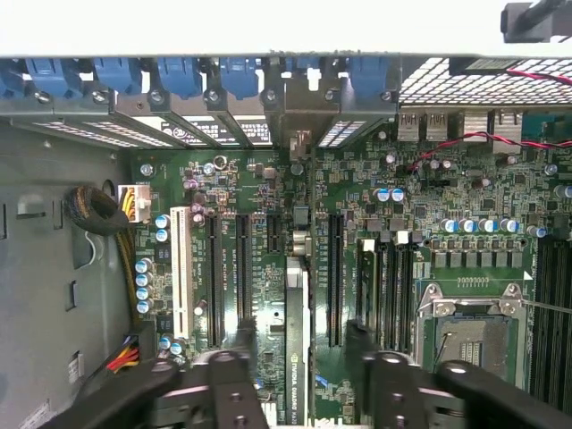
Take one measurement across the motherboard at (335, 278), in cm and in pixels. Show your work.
Real span ≈ 27.2 cm
Opposite edges: (138, 285), (537, 271)
Span in pixels = sqrt((537 - 138)^2 + (285 - 271)^2) = 399 px
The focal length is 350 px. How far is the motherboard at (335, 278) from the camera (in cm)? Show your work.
Distance from the camera = focal length * real span / span in pixels = 350 * 27.2 / 399 = 23.9 cm
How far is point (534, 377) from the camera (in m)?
0.245
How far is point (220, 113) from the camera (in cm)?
13.2
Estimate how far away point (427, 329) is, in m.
0.241
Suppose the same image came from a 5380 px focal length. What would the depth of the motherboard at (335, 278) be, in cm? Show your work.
Distance from the camera = focal length * real span / span in pixels = 5380 * 27.2 / 399 = 366.8 cm
